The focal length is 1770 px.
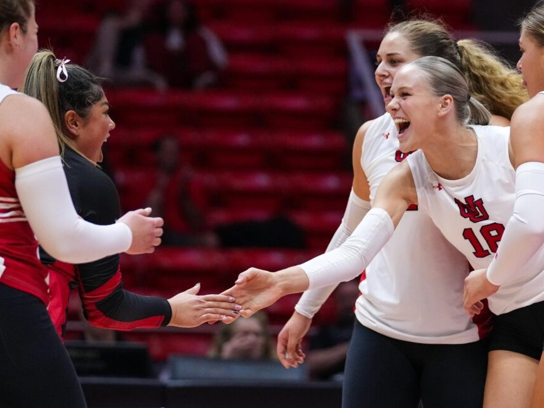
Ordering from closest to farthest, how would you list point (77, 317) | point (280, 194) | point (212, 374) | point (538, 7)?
point (538, 7) < point (212, 374) < point (77, 317) < point (280, 194)

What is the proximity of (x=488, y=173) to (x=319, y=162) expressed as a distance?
1050cm

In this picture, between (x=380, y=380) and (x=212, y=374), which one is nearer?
(x=380, y=380)

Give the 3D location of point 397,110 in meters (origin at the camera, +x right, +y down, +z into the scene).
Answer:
(0.39, -0.29, 5.49)

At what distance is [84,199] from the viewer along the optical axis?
4.82 m

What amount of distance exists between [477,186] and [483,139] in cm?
19

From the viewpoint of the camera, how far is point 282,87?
17.1 meters

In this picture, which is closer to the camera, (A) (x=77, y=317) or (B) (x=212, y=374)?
(B) (x=212, y=374)

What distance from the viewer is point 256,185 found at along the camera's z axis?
49.2 feet

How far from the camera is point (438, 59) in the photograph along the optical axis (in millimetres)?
5663

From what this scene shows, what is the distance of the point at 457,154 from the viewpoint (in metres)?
5.46

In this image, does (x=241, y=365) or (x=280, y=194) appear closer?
(x=241, y=365)

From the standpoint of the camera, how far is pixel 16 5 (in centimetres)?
428

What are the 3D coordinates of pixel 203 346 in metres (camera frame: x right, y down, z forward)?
(-0.48, 0.99, 12.28)

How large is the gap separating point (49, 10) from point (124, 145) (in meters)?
2.58

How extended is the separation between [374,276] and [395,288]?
21cm

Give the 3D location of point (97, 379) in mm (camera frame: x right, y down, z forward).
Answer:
(-825, 831, 8371)

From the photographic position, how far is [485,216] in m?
5.35

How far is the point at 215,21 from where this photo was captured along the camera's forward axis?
58.3 feet

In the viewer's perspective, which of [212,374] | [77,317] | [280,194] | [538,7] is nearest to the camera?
[538,7]

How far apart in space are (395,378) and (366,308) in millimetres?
320

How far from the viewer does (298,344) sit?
21.0 feet

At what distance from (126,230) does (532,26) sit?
57.5 inches
